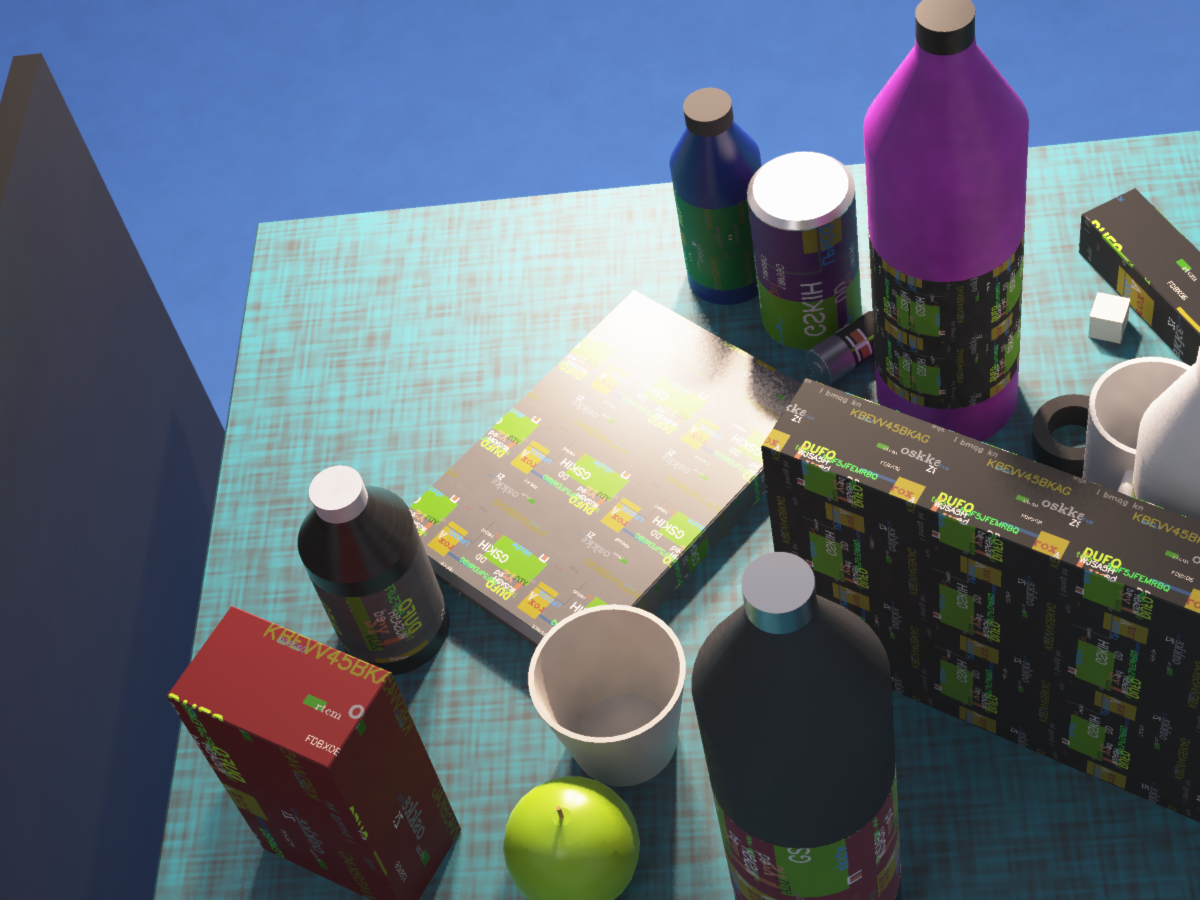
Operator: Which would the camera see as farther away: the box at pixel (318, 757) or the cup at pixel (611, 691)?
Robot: The cup.
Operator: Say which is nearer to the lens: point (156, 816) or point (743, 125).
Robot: Point (156, 816).
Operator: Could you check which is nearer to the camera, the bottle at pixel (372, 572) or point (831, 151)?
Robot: The bottle at pixel (372, 572).
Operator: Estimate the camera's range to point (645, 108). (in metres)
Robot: 2.711m.
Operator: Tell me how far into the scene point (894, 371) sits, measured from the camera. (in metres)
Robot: 1.174m.
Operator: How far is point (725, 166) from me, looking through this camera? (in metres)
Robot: 1.214m.
